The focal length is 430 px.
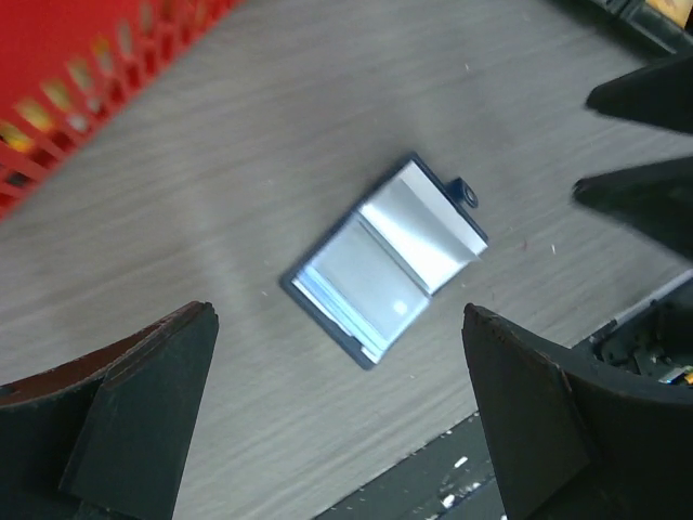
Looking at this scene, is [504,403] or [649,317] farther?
[649,317]

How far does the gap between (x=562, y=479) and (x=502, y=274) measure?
1.078ft

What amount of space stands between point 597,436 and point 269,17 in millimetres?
361

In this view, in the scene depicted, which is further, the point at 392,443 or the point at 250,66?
the point at 392,443

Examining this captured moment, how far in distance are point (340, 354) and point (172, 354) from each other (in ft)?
0.77

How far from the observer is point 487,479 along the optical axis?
14.82 inches

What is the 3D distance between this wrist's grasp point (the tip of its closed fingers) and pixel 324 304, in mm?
181

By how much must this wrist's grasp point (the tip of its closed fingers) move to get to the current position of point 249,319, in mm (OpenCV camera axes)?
(-70, 24, 167)

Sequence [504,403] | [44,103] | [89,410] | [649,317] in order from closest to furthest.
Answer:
[89,410]
[504,403]
[44,103]
[649,317]

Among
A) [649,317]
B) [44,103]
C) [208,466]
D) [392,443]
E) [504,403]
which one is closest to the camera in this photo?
[504,403]

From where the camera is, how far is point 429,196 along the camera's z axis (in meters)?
0.34

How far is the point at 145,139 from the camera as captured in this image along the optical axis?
30.0 cm

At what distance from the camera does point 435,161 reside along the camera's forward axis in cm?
37.7

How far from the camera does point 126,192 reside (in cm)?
29.4

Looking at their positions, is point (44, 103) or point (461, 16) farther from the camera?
point (461, 16)

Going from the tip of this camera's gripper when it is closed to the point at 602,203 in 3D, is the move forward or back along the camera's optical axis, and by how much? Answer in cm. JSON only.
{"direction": "forward", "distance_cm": 3.4}

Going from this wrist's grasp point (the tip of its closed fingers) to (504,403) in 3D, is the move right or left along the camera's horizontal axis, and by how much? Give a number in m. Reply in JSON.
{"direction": "right", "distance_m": 0.045}

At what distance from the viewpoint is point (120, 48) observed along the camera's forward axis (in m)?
0.22

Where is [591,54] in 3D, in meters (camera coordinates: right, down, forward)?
(0.260, -0.221, 0.447)

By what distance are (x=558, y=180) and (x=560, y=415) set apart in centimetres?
39.4

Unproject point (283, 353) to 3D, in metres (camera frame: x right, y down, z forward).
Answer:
(-0.049, 0.069, 0.324)

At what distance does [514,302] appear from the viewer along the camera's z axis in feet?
1.30

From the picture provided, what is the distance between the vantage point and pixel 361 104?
0.36 m

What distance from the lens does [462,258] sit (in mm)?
351

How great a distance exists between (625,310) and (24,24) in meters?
0.52

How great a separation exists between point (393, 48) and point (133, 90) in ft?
0.71

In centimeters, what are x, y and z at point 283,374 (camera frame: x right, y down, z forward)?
(-4.9, 8.5, 32.3)
